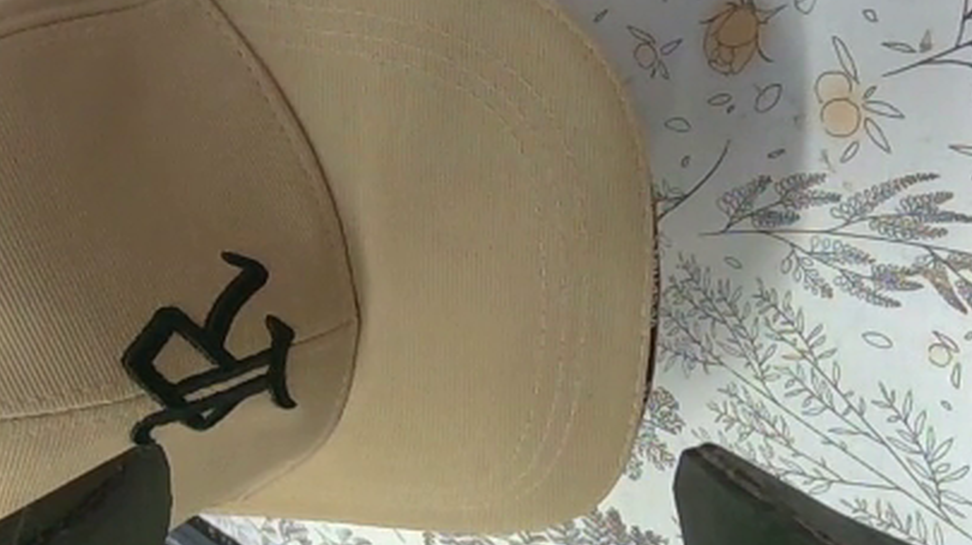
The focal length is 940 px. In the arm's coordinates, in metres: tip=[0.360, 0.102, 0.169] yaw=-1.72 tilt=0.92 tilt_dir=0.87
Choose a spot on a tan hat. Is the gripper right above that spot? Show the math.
Tan hat: at (32, 135)
Going straight down, the gripper lands at: (890, 231)
Gap right in the picture ≈ -0.107 m
Gap up in the picture ≈ 0.035 m
Picture right, in the arm's axes = (cos(yaw), sin(yaw)) = (cos(-1.72), sin(-1.72)) = (-0.149, -0.989)
Picture up, in the arm's axes = (-sin(yaw), cos(yaw)) = (0.989, -0.149)
Move = gap right × picture right + gap up × picture up = -0.107 × (-0.149, -0.989) + 0.035 × (0.989, -0.149) = (0.051, 0.101) m
New position = tip + move = (0.360, 0.102) + (0.051, 0.101) = (0.411, 0.203) m
Distance to move = √(0.051² + 0.101²) = 0.113 m
Lined up (within 0.02 m)? 0.113 ≥ 0.02, so no
